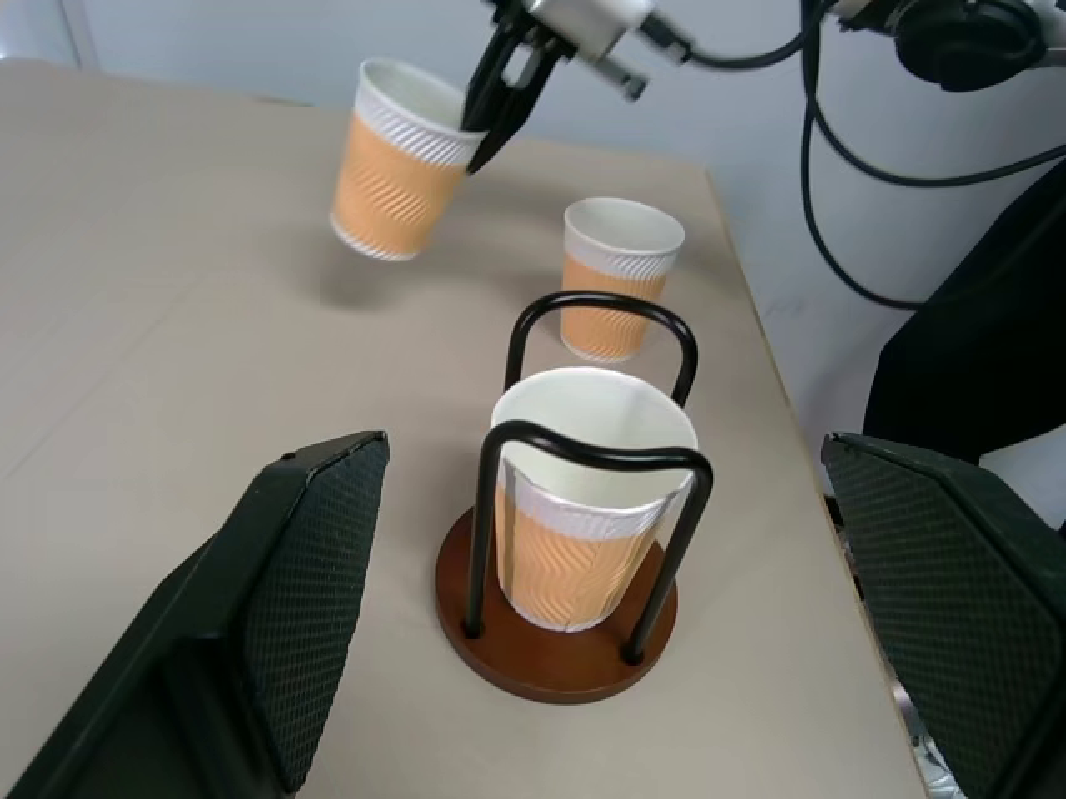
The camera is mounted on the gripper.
**width check, the cup at pixel (408, 153) vs 3 centimetres: is it wider
(a) Yes
(b) No**
(a) Yes

**I need the length of the cup at pixel (408, 153).
(a) 21.4 centimetres
(b) 5.1 centimetres
(c) 44.0 centimetres
(d) 10.4 centimetres**
(d) 10.4 centimetres

**Which object lies further away from the lens, the cup at pixel (408, 153) or the holder at pixel (538, 665)?
(a) the holder
(b) the cup**
(b) the cup

